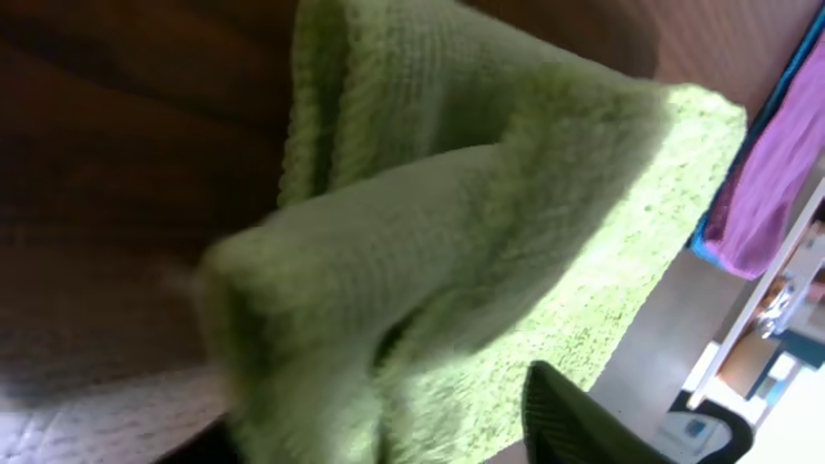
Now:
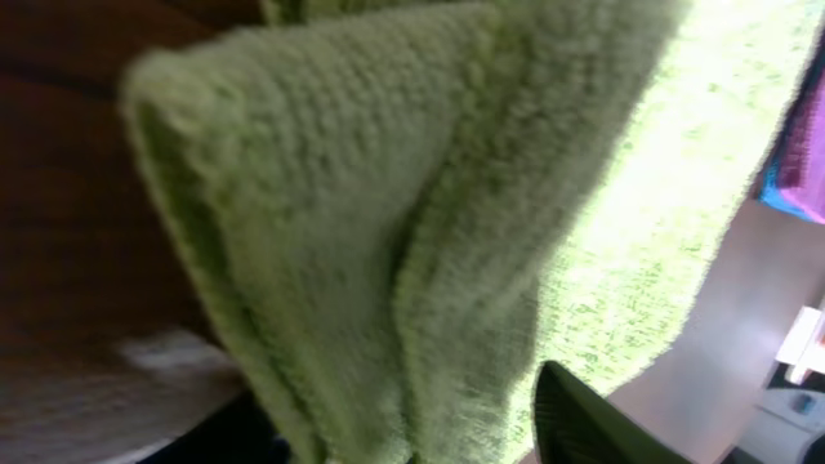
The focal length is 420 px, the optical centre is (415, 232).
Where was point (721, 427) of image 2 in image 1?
hidden
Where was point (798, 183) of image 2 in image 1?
[718, 237]
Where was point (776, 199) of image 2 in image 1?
[701, 248]
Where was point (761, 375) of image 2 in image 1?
[668, 399]
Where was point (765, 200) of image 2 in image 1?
[692, 249]
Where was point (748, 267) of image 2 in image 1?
[671, 303]
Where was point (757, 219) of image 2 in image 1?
[684, 264]
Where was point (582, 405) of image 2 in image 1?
on the gripper
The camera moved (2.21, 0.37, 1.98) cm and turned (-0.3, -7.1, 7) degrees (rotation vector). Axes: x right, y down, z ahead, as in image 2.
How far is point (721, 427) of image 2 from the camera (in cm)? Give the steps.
In image 1: hidden, so can't triangulate
Estimated depth ≈ 58.6 cm
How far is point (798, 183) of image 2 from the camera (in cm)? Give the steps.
In image 1: (718, 237)
Lens distortion: small
Without the rotation = (718, 237) rotated by (0.3, 7.1, -7) degrees = (803, 191)
Disparity in y = 191 − 183 = 8 px, too small to triangulate
Estimated depth ≈ 26.3 cm
